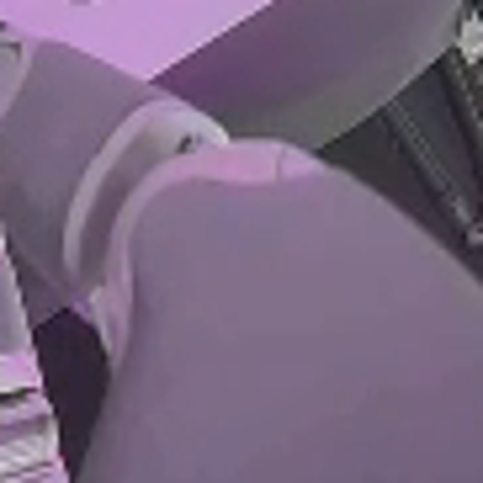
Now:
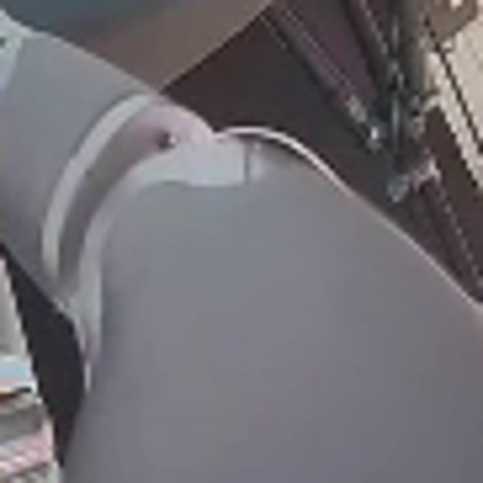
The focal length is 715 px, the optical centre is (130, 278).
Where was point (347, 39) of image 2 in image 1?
[455, 142]
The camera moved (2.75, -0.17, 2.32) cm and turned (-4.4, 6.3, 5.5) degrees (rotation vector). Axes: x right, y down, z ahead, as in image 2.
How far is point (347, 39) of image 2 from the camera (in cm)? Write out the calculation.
Match in image 1: (455, 142)
Lens distortion: too large to triangulate
Depth ≈ 70.1 cm
